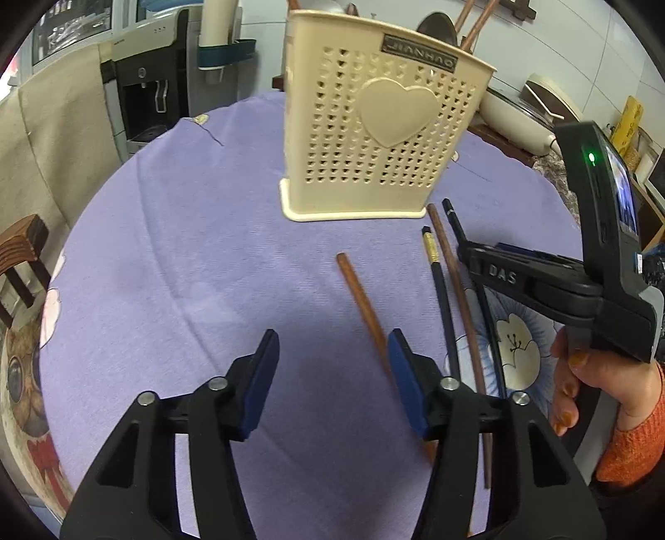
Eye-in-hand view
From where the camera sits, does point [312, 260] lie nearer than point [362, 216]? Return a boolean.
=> True
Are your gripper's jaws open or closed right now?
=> They are open.
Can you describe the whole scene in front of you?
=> A round table with a purple cloth holds a cream perforated basket with utensils in it, and several chopstick-like sticks lie loose in front of it. On the right, a hand in an orange sleeve holds a black gripper device marked DAS. Behind the table are white wall tiles, a pot and other household items, with part of a wooden chair on the left.
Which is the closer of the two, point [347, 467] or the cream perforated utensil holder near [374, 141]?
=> Point [347, 467]
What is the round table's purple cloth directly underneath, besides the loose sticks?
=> The purple cloth is under a cream perforated holder with a heart on its front.
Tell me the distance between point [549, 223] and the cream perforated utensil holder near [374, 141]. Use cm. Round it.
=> 32cm
